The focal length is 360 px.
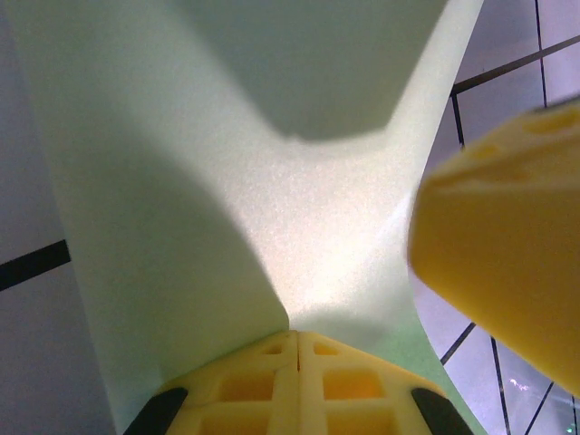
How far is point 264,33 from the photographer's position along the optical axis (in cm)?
8.7

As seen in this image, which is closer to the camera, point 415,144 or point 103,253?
point 103,253

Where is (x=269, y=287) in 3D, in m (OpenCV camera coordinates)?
(-0.005, 0.017, 0.090)

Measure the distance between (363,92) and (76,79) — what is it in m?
0.078

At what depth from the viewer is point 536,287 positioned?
0.047 meters

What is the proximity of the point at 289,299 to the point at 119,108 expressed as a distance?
0.059m

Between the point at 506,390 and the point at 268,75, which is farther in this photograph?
the point at 506,390

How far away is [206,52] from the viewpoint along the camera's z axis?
0.254ft

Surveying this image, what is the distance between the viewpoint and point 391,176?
11.9 cm

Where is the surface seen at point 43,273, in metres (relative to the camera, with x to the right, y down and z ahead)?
(-0.043, 0.009, 0.062)

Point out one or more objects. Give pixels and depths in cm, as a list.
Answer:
- paper [299,181]: 9.5 cm

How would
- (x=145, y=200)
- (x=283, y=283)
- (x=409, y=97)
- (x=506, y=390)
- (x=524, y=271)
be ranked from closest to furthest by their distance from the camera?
1. (x=524, y=271)
2. (x=145, y=200)
3. (x=283, y=283)
4. (x=409, y=97)
5. (x=506, y=390)

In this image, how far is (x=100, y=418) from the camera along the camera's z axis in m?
0.068

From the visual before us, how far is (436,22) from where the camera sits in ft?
0.437

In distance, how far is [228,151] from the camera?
0.268 feet

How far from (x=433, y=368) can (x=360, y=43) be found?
0.122 meters

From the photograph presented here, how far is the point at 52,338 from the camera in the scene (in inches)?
2.48

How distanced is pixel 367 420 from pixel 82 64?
79 mm
